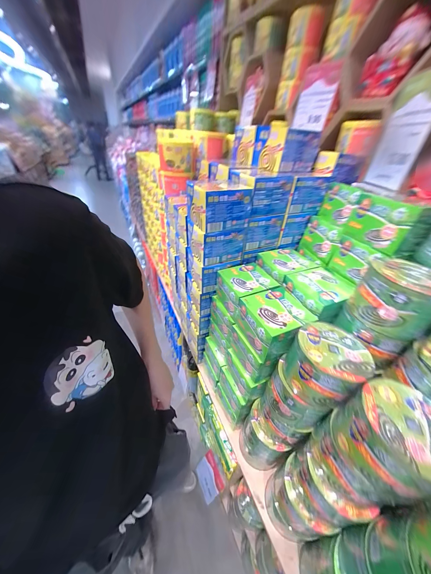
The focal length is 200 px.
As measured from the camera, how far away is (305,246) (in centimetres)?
69.5

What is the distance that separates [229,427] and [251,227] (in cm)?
69.4

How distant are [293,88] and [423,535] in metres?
1.52

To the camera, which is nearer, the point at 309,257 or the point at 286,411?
the point at 286,411

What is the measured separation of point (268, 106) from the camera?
1.08 m

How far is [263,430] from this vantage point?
54.3 cm

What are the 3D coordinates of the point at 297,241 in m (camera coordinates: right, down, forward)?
(0.292, -0.162, 0.708)

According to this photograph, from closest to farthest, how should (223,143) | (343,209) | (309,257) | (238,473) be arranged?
(343,209), (309,257), (238,473), (223,143)

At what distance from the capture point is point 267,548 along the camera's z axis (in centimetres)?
64.8

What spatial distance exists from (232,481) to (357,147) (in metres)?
1.42

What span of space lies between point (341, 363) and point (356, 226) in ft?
1.14

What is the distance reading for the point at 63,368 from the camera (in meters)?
0.20

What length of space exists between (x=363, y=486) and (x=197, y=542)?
1.20 m

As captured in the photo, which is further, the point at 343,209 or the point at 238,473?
the point at 238,473

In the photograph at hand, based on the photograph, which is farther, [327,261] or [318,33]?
[318,33]

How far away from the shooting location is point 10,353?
34.9 cm

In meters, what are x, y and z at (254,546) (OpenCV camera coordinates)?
(0.137, 0.903, 0.696)

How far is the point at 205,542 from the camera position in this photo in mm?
984

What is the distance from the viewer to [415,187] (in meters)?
0.64

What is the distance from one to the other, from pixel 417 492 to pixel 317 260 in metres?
0.54

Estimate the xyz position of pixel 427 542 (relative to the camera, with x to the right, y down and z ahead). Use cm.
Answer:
(27.3, 32.9, 25.7)

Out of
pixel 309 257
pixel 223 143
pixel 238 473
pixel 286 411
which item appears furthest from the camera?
pixel 223 143

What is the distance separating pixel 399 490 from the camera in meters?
0.28
